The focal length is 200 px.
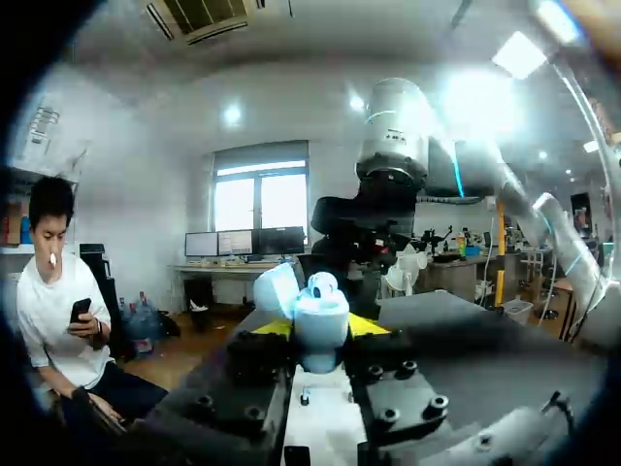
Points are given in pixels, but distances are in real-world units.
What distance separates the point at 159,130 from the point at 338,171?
2.803m

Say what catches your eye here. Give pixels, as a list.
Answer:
- earbud case (319, 316)
- lid (277, 290)

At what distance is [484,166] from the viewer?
8.47 inches

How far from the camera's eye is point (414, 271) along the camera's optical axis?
112.5cm

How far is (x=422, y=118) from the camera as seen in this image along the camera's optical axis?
22.4 centimetres

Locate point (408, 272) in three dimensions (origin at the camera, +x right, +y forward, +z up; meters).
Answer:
(0.527, 1.127, -0.207)

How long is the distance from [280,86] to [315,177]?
1.455 metres

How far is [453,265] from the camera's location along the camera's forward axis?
129.6cm

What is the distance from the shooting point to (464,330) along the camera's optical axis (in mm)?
328

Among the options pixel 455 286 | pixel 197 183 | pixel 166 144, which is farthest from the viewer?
pixel 197 183

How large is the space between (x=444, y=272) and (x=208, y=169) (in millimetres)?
3684

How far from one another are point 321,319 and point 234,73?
245.1cm

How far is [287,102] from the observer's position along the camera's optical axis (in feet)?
6.958

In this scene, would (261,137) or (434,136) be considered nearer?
(434,136)

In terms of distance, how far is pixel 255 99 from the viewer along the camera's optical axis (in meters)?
1.990

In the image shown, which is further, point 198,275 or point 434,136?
point 198,275

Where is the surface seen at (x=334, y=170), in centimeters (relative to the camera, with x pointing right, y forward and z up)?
(22.1, 296.4, 101.2)

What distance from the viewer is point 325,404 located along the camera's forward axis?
7.57 inches
